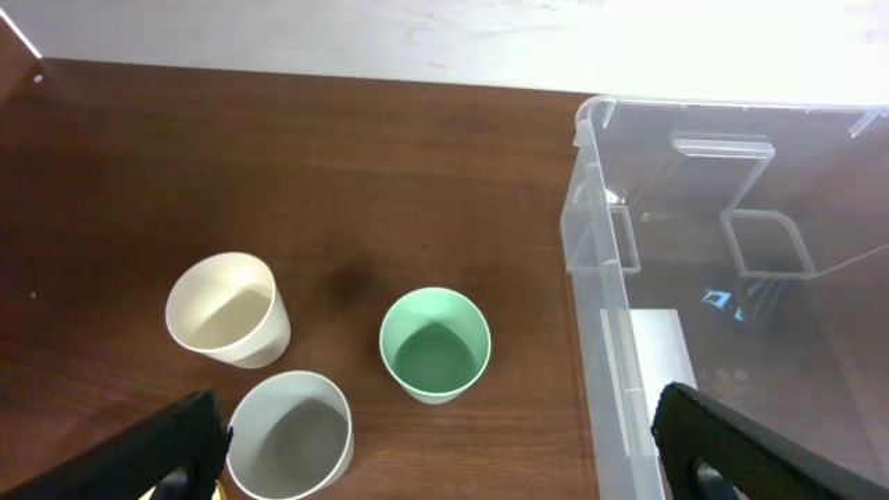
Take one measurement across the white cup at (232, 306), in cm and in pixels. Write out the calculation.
True size ≈ 7.8 cm
Endpoints: (215, 358), (249, 256)
Size in the image = sqrt((249 - 215)^2 + (358 - 256)^2) = 108 px
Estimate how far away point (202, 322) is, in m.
0.341
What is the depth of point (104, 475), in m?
0.063
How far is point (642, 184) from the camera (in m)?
0.430
